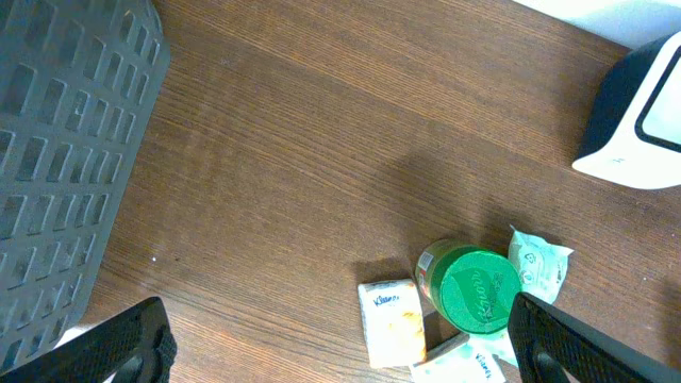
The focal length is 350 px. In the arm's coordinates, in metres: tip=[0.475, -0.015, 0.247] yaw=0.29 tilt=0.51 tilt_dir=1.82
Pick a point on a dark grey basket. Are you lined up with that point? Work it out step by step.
Dark grey basket: pixel (86, 51)
Where the gripper would land: (333, 240)
Gap right in the image ≈ -0.165 m
Gap up in the image ≈ 0.132 m
Image right, in the arm's axes = (cos(yaw), sin(yaw)) = (cos(0.29), sin(0.29)) = (0.958, 0.286)
Image up, in the arm's axes = (-sin(yaw), cos(yaw)) = (-0.286, 0.958)
Move = gap right × image right + gap up × image up = -0.165 × (0.958, 0.286) + 0.132 × (-0.286, 0.958) = (-0.196, 0.079) m
New position = tip + move = (0.475, -0.015) + (-0.196, 0.079) = (0.279, 0.064) m
Length of the move = √((-0.196)² + 0.079²) = 0.211 m
Lined up (within 0.02 m)? 0.211 ≥ 0.02, so no
